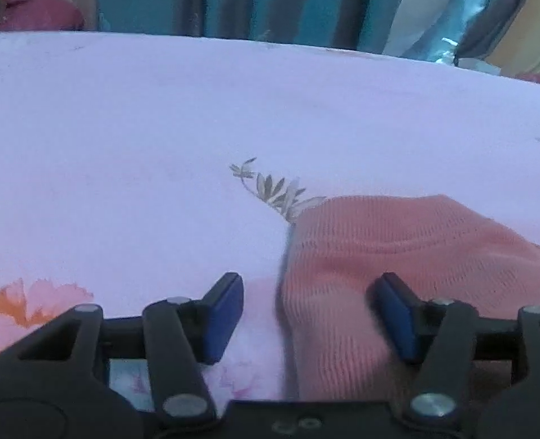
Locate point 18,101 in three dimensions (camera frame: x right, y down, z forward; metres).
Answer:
(-0.170, -0.074, 0.237)

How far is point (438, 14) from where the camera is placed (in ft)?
3.508

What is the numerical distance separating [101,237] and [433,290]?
0.138 meters

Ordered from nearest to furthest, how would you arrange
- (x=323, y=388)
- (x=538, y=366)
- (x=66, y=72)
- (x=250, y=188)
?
(x=538, y=366) < (x=323, y=388) < (x=250, y=188) < (x=66, y=72)

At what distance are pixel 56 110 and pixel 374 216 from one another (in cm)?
20.0

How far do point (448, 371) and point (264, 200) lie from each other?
0.456 feet

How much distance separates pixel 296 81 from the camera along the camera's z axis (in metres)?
0.284

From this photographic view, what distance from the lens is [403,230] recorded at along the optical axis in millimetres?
173

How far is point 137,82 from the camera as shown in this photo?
263mm

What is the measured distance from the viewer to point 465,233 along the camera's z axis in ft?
0.560

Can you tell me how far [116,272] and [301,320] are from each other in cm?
7.5

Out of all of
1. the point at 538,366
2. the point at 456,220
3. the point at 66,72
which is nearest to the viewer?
the point at 538,366

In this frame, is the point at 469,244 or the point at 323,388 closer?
the point at 323,388

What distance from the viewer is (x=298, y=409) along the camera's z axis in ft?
0.207

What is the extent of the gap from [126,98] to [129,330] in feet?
0.627

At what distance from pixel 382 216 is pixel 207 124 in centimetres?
11.8

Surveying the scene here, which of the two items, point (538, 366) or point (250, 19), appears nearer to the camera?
point (538, 366)

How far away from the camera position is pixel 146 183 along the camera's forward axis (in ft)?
0.648

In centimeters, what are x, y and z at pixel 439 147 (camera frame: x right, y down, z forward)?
(10.6, -4.4, 24.5)

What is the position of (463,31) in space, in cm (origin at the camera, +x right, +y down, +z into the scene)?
(52.8, -51.4, 98.2)

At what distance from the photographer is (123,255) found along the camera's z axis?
0.546 ft

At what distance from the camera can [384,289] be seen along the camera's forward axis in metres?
0.138

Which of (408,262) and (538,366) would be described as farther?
(408,262)
